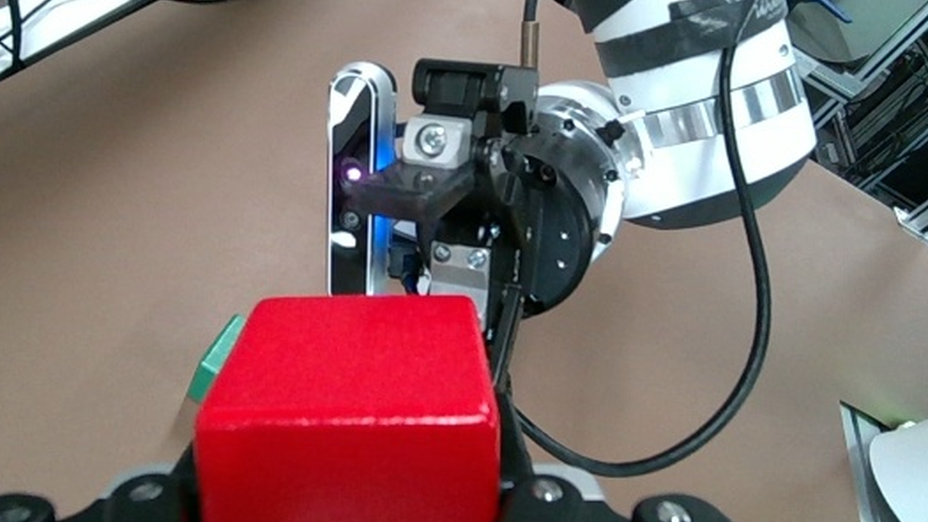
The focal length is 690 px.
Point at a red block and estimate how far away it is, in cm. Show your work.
Pixel: (349, 441)
Edges: (195, 441), (497, 441)
Size in pixels = 497 - 195 = 302 px
True size: about 4.9 cm
Distance from the camera = focal length * true size / size in pixels = 690 * 4.9 / 302 = 11.2 cm
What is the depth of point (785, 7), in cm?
34.6
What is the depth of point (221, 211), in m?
0.647
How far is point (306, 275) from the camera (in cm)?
63.5
